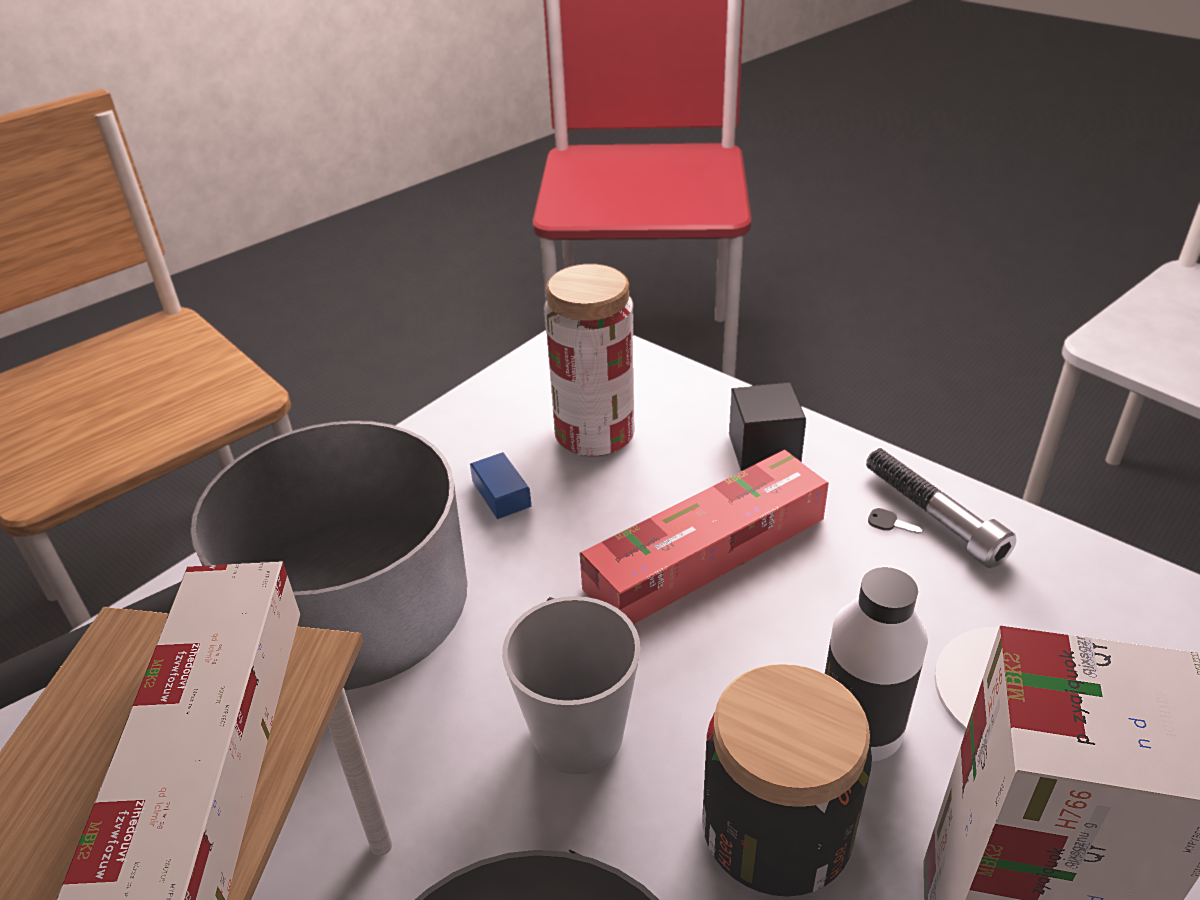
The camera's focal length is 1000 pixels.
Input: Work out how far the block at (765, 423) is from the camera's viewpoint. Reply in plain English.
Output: Close to 0.78m.
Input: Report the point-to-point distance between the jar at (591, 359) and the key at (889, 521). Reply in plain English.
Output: Straight line: 0.26m.
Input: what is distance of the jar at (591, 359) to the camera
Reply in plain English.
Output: It's about 0.76m away.
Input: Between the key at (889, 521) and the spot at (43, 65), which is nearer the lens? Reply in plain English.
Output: I'd say the key at (889, 521).
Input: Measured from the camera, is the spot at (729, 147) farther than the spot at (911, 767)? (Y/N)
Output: Y
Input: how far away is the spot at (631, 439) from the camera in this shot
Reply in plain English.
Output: Roughly 0.84m.
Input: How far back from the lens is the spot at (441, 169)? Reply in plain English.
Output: Around 3.32m.
